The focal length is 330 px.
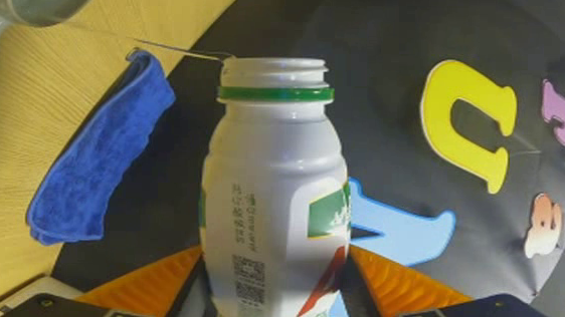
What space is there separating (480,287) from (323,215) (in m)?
0.673

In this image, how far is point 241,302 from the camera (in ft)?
0.383

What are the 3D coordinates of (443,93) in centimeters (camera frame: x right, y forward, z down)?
(31.5, 57.9, -14.2)

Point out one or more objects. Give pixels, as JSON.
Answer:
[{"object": "green neck ring", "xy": [276, 94]}]

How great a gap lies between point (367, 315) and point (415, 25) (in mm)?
703

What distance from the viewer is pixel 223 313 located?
0.127 meters

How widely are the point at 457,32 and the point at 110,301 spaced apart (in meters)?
0.832

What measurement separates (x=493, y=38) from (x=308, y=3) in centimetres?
49.5

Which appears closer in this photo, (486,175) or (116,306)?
(116,306)

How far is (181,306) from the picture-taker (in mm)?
93

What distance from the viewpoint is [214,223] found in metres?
0.109

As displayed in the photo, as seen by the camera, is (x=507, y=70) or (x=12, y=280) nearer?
(x=12, y=280)

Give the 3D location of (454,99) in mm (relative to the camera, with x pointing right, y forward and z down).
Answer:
(342, 583, -131)

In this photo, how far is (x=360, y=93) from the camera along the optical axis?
0.556 metres

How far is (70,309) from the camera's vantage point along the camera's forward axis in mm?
71

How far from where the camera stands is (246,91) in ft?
0.323

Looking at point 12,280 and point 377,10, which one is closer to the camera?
point 12,280

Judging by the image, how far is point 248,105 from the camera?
3.93 inches
